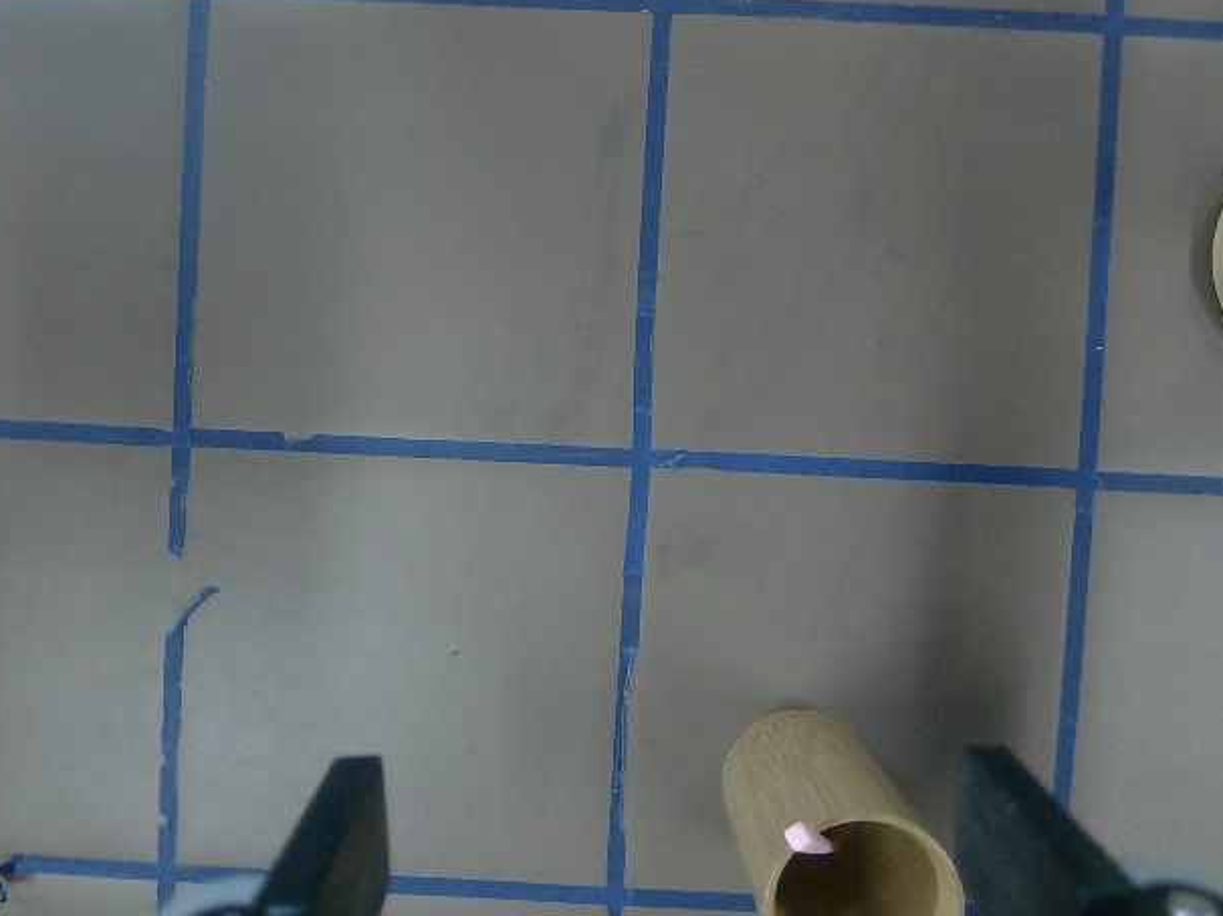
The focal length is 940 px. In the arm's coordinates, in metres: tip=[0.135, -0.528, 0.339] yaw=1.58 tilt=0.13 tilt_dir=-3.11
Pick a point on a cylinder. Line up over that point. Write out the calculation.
Cylinder: pixel (796, 773)
Where the gripper would land: (623, 555)
Offset right in the picture ≈ 0.075 m
Offset up in the picture ≈ -0.093 m
Picture right, in the arm's axes = (cos(yaw), sin(yaw)) = (cos(1.58), sin(1.58)) = (-0.009, 1.000)
Picture up, in the arm's axes = (-sin(yaw), cos(yaw)) = (-1.000, -0.009)
Move = offset right × picture right + offset up × picture up = 0.075 × (-0.009, 1.000) + (-0.093) × (-1.000, -0.009) = (0.092, 0.076) m
Goal = tip + move = (0.135, -0.528) + (0.092, 0.076) = (0.227, -0.452) m
Length of the move = √(0.092² + 0.076²) = 0.119 m
Lined up before moving (within 0.02 m)? 0.119 ≥ 0.02, so no
